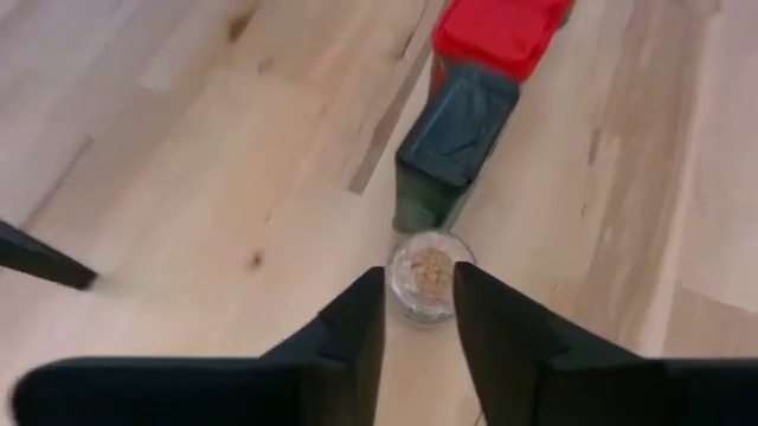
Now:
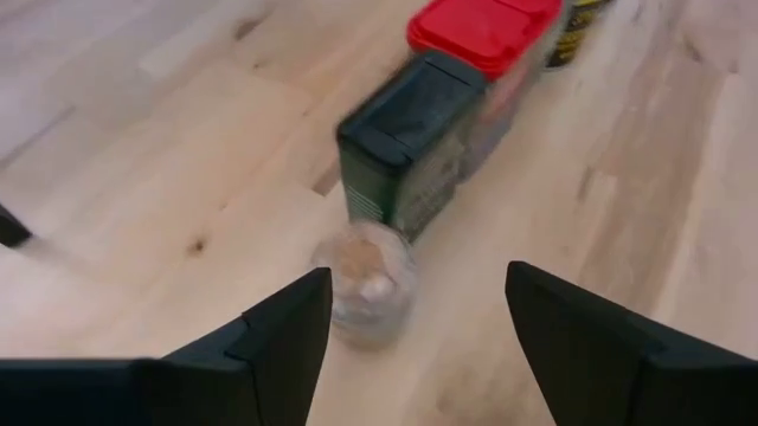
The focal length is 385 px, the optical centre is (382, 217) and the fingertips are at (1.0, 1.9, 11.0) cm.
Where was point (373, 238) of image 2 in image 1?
[440, 246]
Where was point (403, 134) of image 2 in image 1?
[458, 155]
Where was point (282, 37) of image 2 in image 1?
[277, 32]
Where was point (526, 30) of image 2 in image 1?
[546, 26]
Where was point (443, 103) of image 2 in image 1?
[489, 119]
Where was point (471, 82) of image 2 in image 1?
[507, 90]
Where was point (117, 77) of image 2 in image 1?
[123, 98]
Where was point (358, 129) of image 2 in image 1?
[415, 154]
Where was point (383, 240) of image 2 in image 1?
[449, 248]
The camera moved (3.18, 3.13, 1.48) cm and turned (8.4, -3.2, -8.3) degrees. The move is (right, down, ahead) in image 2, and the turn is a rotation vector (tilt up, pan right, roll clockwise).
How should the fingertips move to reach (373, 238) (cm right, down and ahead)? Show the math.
In image 1: (440, 246)
Lens distortion: small
With the camera's turn undone = (440, 246) rotated by (-8.4, 3.2, 8.3) degrees = (455, 314)
Disparity in x = 455 - 373 = 82 px
Pixels from centre = 455 - 382 = 73 px
Depth = (focal length · move right - pixels from centre · move ahead) / disparity = (385 · 3.18 - 73 · 1.48) / 82 = (1224.3 - 108.04) / 82 = 1116.26 / 82 = 13.6 cm
Right of the camera = (x - centre x) · depth / focal length = (373 - 382) · 13.6 / 385 = -0.3 cm
Down from the camera = (y - centre y) · depth / focal length = (238 - 217) · 13.6 / 385 = 0.7 cm
From the fingertips = (right, down, depth) - fingertips = (-0.3, 0.7, 13.6) - (1.0, 1.9, 11.0) = (-1.3, -1.2, 2.6) cm
Is that point where the fingertips would close? no
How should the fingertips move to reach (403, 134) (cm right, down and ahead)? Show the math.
In image 1: (458, 155)
Lens distortion: small
With the camera's turn undone = (458, 155) rotated by (-8.4, 3.2, 8.3) degrees = (484, 225)
Disparity in y = 225 - 134 = 91 px
Pixels from centre = 225 - 217 = 8 px
Depth = (focal length · move down - pixels from centre · move ahead) / disparity = (385 · 3.13 - 8 · 1.48) / 91 = (1205.05 - 11.84) / 91 = 1193.21 / 91 = 13.1 cm
Right of the camera = (x - centre x) · depth / focal length = (403 - 382) · 13.1 / 385 = 0.7 cm
Down from the camera = (y - centre y) · depth / focal length = (134 - 217) · 13.1 / 385 = -2.8 cm
From the fingertips = (right, down, depth) - fingertips = (0.7, -2.8, 13.1) - (1.0, 1.9, 11.0) = (-0.3, -4.7, 2.1) cm
Is that point where the fingertips would close? no
